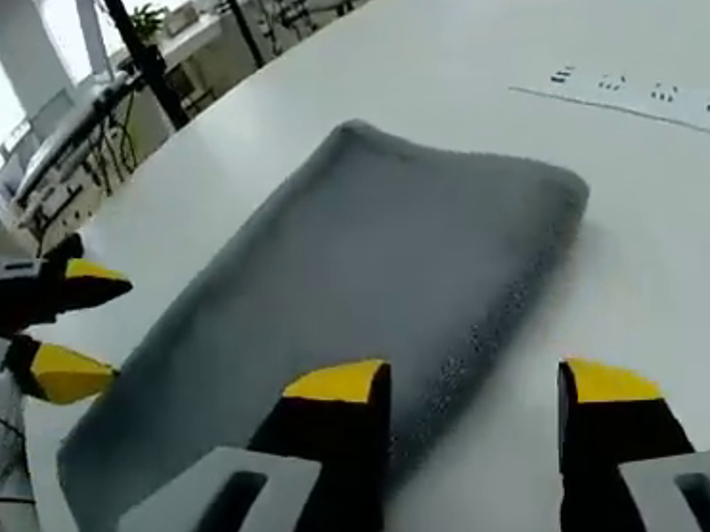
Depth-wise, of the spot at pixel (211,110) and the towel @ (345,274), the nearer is the towel @ (345,274).
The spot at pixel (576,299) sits 157 mm from the camera.
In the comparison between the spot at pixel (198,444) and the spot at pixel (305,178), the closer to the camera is the spot at pixel (198,444).
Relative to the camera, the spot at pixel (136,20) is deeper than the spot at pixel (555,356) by 2130 mm.
